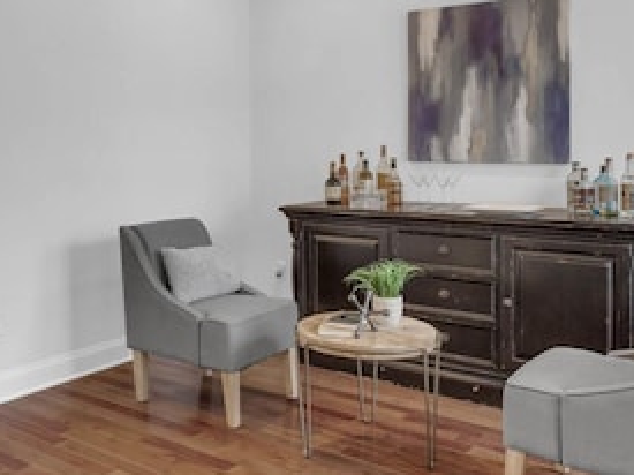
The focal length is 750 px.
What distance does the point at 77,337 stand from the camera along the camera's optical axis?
4.30 meters

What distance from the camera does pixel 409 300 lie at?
4342 mm

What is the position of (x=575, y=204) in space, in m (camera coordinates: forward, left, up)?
(4.07, -1.32, 0.19)

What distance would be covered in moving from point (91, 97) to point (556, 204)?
273 centimetres

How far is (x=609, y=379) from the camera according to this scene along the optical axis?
9.58 feet

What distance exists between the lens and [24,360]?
3.99 metres

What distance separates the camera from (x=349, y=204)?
4.75 meters

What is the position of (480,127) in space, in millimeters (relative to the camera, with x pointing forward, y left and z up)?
(4551, -957, 664)

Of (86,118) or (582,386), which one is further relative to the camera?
(86,118)

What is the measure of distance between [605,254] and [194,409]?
2.12 meters

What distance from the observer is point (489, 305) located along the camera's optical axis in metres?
4.06

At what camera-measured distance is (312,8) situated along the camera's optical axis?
5144 mm

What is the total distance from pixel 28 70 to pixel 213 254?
1.43 metres

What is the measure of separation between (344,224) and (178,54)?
1.64m

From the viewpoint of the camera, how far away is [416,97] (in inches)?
187

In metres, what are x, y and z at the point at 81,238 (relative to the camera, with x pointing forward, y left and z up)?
(4.27, 1.38, 0.00)

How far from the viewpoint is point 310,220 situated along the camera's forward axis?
178 inches

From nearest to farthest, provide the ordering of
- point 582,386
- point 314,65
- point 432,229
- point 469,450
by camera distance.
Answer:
point 582,386 < point 469,450 < point 432,229 < point 314,65

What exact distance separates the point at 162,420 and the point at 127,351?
1083 mm

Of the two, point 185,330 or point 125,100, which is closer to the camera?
point 185,330

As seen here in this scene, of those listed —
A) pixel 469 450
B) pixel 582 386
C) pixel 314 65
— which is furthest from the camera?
pixel 314 65

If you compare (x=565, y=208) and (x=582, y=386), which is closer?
(x=582, y=386)

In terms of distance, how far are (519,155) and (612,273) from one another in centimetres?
100
